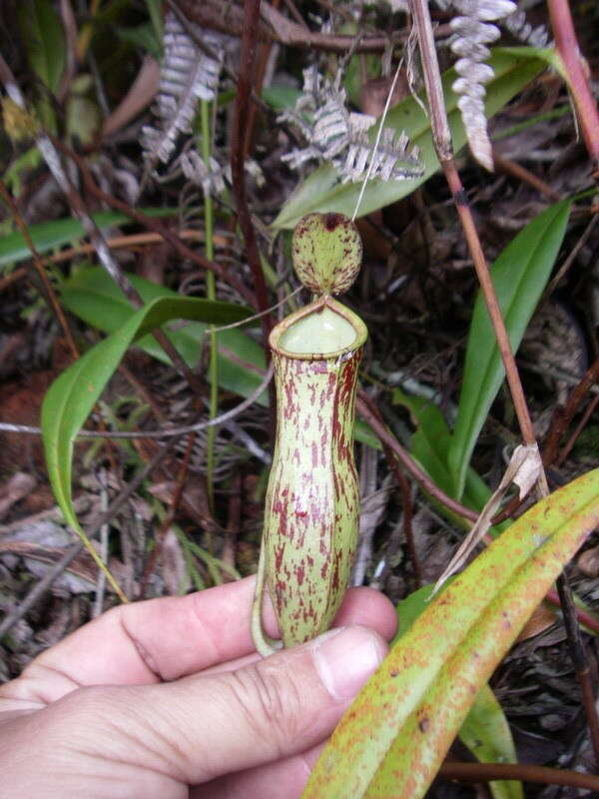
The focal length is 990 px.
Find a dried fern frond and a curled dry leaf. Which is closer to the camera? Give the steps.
Dried fern frond: pixel (182, 86), depth ~ 34.1 cm
Curled dry leaf: pixel (515, 474), depth ~ 26.9 cm
Comparison: 26.9 < 34.1
Closer: curled dry leaf
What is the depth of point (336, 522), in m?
0.276
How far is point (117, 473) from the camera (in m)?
0.407
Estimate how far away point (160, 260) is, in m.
0.458
